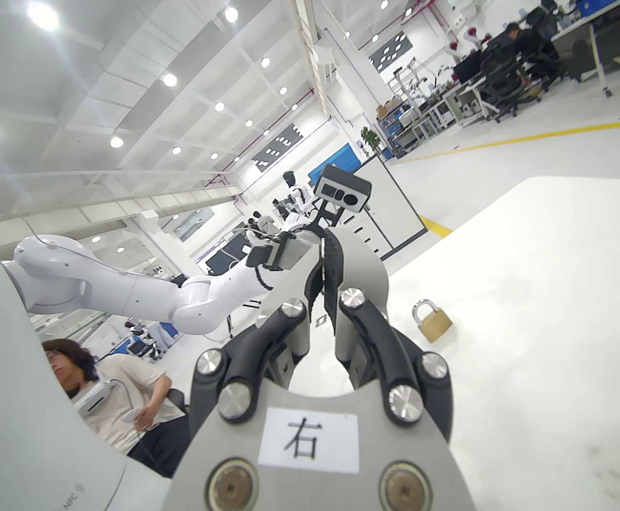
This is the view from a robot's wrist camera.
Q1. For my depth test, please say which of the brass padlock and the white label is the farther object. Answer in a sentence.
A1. Looking at the brass padlock and the white label, the one further back is the brass padlock.

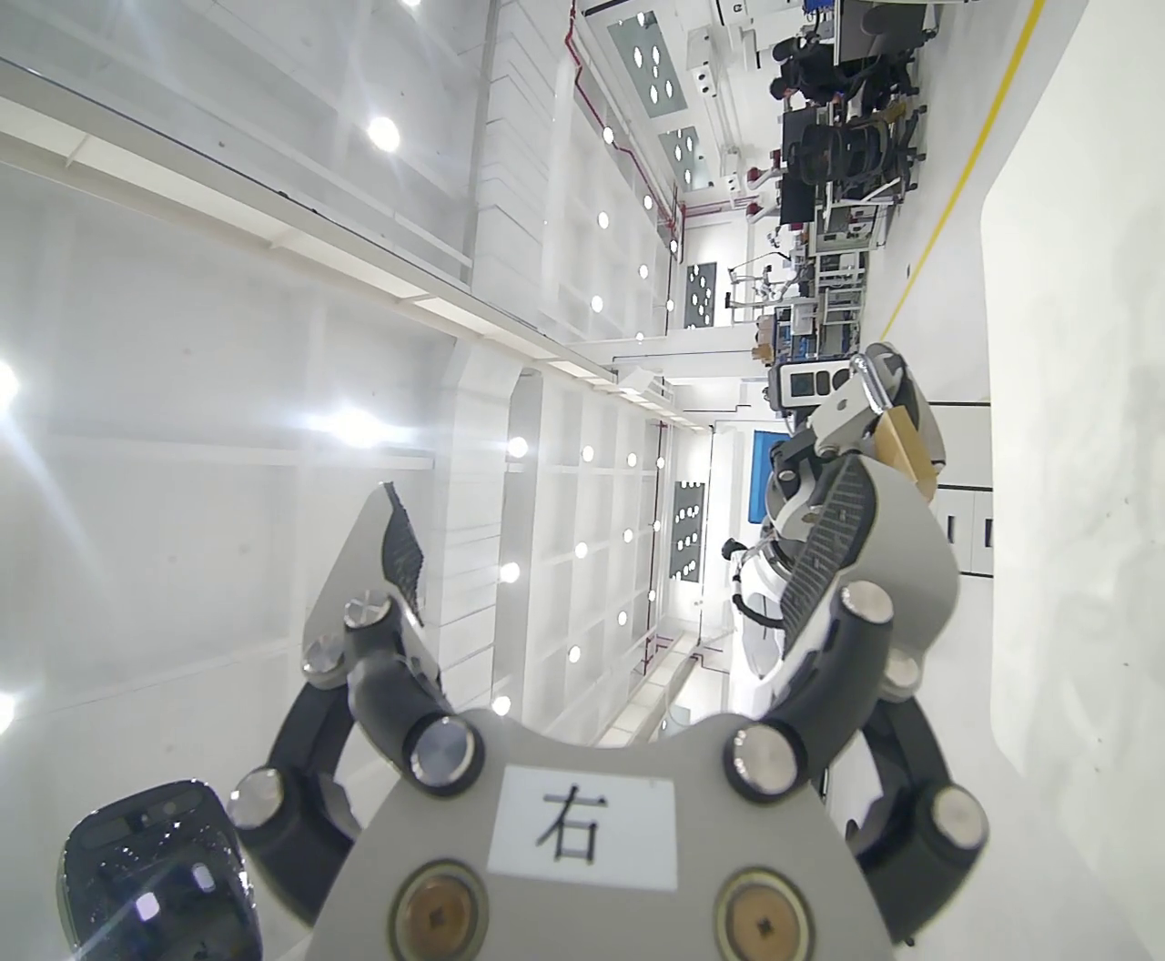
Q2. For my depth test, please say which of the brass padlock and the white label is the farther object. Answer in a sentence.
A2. Looking at the brass padlock and the white label, the one further back is the brass padlock.

